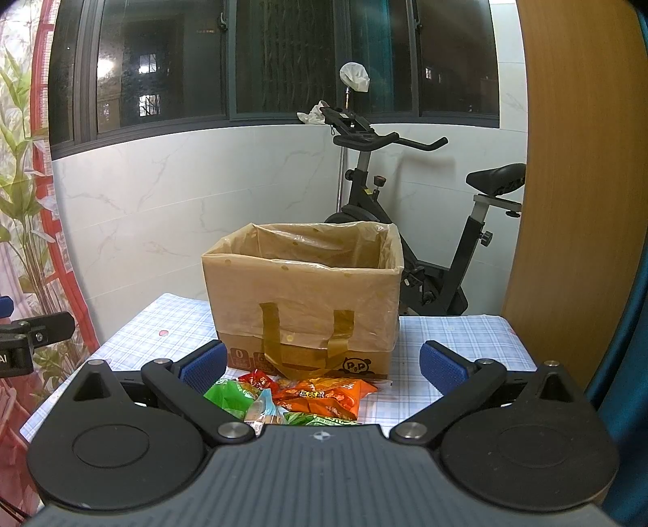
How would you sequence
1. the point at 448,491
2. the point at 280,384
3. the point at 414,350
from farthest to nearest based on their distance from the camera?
the point at 414,350 → the point at 280,384 → the point at 448,491

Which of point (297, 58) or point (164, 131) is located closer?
point (164, 131)

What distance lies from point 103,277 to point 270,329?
1.06 metres

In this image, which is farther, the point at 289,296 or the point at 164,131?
the point at 164,131

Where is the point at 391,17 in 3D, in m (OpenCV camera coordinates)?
(0.456, -1.614, 1.405)

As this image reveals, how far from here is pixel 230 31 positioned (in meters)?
1.26

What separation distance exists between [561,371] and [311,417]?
33.0 centimetres

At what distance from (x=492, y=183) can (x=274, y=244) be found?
739 mm

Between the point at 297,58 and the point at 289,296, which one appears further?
the point at 297,58

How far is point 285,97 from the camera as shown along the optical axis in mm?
1639

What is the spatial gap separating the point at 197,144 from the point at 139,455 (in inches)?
56.11

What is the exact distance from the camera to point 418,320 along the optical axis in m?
0.66

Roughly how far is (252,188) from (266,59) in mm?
845

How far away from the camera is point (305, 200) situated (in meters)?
1.74

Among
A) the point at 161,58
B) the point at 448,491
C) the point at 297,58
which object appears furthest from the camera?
the point at 297,58

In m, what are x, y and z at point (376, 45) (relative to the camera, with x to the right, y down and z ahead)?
(0.375, -1.495, 1.605)

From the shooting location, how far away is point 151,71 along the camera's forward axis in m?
1.10

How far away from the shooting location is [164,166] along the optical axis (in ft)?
3.75

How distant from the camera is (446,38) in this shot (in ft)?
3.87

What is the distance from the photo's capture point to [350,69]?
1621mm

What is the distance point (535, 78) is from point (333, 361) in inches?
27.97

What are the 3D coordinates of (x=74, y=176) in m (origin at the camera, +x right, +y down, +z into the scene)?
(-0.995, -0.370, 0.871)

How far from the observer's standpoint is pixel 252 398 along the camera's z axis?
1.142 feet
